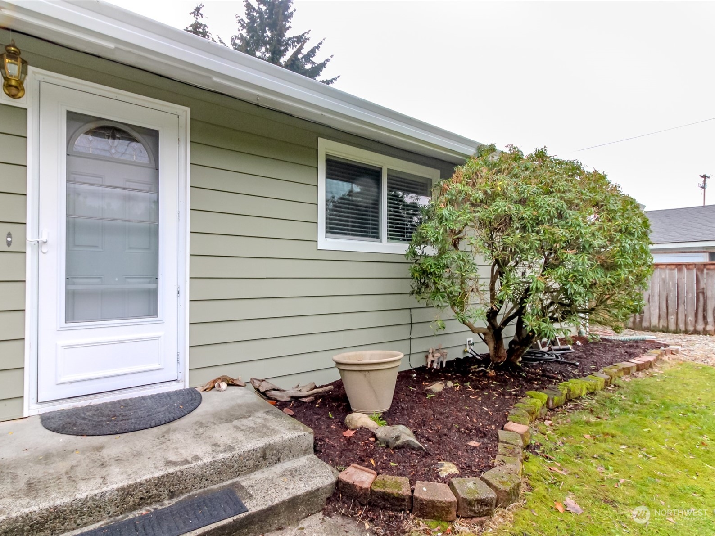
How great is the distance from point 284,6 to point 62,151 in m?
16.1

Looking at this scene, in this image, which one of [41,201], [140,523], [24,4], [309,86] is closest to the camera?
[140,523]

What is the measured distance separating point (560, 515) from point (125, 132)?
355 centimetres

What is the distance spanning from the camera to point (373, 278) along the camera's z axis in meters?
3.90

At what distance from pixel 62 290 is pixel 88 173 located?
0.78 meters

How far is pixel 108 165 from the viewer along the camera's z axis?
2.47 m

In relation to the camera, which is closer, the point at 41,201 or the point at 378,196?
the point at 41,201

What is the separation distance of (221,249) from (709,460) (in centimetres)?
380

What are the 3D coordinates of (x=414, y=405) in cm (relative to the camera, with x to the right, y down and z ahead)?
(49, 118, 306)

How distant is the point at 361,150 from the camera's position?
3.80 meters

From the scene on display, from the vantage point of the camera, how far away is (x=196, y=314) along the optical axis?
276cm

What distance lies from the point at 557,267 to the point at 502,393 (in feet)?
4.26

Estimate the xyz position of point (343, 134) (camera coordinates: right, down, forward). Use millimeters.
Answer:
(-143, -1360, 3655)

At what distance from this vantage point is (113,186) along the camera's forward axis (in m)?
2.48

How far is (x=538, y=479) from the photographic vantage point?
215cm

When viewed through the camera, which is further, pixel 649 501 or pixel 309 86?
pixel 309 86

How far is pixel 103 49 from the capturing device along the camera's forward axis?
88.0 inches

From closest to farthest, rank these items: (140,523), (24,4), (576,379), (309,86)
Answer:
(140,523) < (24,4) < (309,86) < (576,379)

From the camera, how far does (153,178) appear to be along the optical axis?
2.63 meters

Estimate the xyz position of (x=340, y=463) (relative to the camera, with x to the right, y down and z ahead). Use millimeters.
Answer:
(-97, 1136, 2082)

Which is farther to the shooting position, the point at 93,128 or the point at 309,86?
the point at 309,86

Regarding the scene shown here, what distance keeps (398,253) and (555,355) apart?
2.71 m

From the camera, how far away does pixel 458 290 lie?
3.46 metres
